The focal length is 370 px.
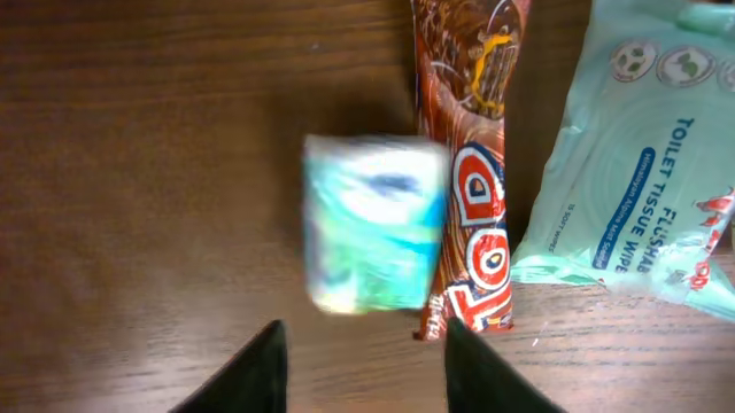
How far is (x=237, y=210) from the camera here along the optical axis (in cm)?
18.3

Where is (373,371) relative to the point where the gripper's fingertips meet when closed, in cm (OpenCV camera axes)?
(0.4, 6.0, 11.8)

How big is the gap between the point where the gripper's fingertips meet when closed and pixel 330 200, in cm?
6.4

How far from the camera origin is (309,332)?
0.672ft

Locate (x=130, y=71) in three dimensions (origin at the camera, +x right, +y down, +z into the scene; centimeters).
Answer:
(-10.5, -6.0, 16.3)

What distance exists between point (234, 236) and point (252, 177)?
1.30 inches

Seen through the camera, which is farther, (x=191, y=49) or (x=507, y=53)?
(x=191, y=49)

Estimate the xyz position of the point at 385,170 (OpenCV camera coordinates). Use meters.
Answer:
(0.006, -0.014, 0.143)

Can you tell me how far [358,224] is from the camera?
149 mm

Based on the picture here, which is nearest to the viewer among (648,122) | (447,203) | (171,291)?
(648,122)

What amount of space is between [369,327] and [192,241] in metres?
0.103

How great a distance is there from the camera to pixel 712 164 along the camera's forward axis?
113mm

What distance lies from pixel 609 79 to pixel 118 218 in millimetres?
225

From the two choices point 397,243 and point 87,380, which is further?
point 87,380

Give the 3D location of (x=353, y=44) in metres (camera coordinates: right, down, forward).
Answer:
(-0.007, -0.070, 0.158)

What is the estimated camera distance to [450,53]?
134 millimetres

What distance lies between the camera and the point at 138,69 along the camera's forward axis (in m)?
0.163

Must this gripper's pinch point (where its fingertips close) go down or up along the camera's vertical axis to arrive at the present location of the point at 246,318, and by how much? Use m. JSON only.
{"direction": "down", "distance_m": 0.027}

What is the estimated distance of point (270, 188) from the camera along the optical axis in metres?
0.179

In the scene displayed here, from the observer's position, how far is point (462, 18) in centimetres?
12.9

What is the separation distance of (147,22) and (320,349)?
17.9cm

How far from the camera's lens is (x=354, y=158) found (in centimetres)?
14.1

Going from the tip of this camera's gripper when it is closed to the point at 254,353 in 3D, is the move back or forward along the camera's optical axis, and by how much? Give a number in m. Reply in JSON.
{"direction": "back", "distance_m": 0.021}

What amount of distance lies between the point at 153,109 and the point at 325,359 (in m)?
0.156

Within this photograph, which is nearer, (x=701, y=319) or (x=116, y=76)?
(x=116, y=76)

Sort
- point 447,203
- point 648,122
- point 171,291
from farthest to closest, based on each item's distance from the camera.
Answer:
point 171,291 → point 447,203 → point 648,122
